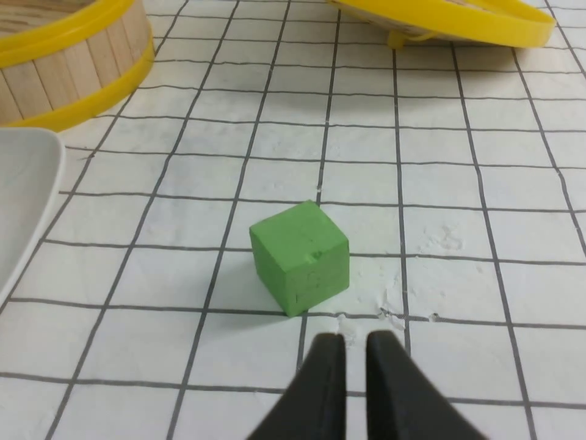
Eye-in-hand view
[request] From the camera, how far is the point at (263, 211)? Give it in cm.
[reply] Close to 32.7cm.
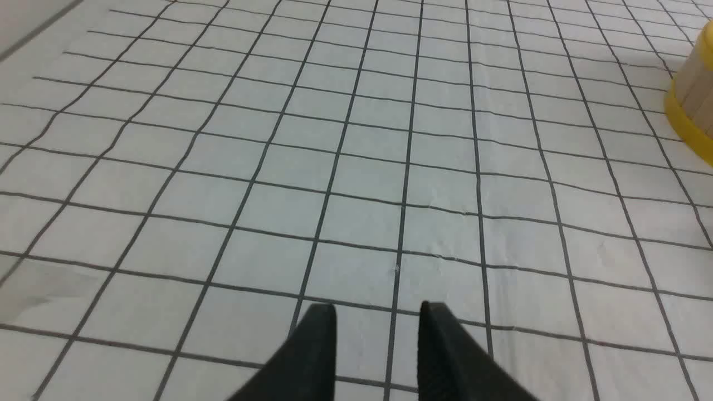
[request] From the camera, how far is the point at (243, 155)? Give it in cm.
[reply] Close to 35.3cm.
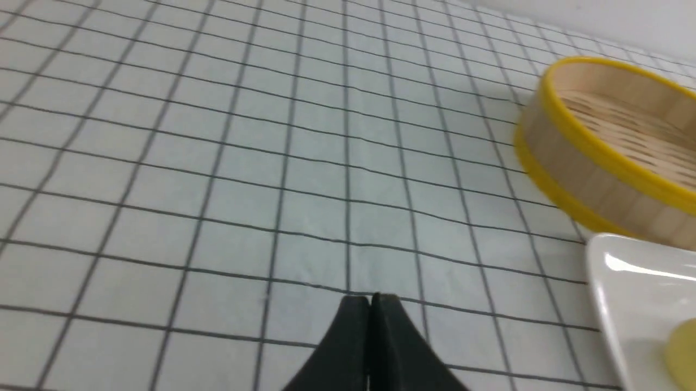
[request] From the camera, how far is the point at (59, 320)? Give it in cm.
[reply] Close to 26.1cm.
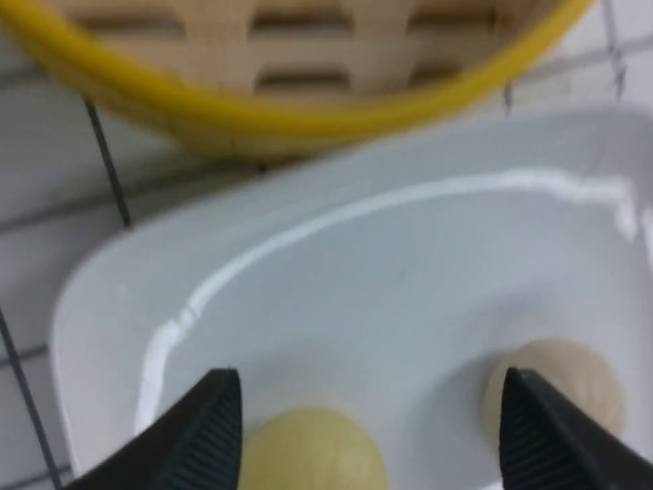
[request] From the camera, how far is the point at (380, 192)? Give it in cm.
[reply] Close to 22.4cm.
